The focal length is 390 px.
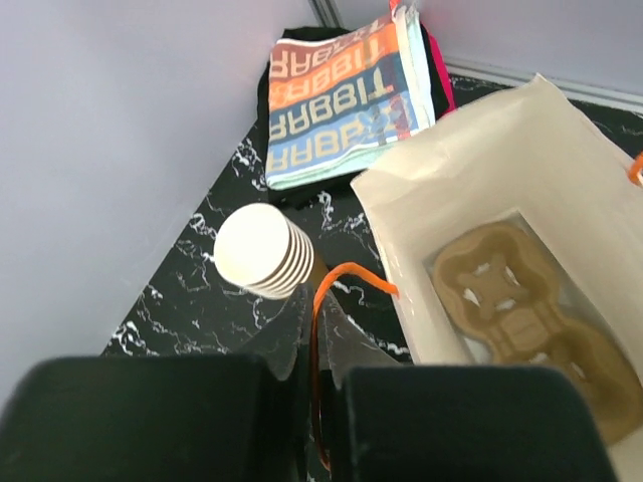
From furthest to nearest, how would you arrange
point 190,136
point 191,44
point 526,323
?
point 190,136 > point 191,44 > point 526,323

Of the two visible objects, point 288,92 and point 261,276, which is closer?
point 261,276

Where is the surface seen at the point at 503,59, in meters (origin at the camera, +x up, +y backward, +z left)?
(0.261, -0.546, -0.255)

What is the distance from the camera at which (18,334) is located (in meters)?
0.513

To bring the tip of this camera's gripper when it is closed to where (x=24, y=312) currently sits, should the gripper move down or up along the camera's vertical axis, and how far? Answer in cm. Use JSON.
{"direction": "down", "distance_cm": 7.0}

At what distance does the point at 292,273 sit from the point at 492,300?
0.198 meters

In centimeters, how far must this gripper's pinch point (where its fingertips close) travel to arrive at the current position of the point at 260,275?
24.4

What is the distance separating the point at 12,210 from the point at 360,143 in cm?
42.7

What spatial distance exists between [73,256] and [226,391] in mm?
588

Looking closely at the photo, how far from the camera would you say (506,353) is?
36.0 cm

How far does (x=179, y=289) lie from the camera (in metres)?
0.616

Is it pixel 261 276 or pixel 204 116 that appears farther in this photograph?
pixel 204 116

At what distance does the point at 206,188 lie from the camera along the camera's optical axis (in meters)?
0.661

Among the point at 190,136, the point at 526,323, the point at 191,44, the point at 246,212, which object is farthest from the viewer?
the point at 190,136

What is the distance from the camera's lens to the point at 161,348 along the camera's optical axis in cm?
59.0

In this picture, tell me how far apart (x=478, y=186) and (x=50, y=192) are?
48.4cm

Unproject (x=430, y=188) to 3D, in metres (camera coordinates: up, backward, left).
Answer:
(0.037, -0.257, -0.071)

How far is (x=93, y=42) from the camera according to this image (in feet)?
1.453

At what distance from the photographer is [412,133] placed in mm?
491

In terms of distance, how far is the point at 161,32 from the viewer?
1.626ft

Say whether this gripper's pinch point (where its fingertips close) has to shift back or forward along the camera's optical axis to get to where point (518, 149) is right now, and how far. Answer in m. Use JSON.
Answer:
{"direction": "forward", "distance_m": 0.088}

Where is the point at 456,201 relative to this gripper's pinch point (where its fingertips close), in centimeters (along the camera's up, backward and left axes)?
(5.0, -13.1, -9.8)

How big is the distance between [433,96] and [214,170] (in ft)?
1.198

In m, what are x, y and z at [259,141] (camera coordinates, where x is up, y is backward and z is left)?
(0.174, -0.656, 0.106)

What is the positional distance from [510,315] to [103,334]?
0.591 m

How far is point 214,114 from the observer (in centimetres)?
61.3

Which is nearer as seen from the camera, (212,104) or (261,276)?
(261,276)
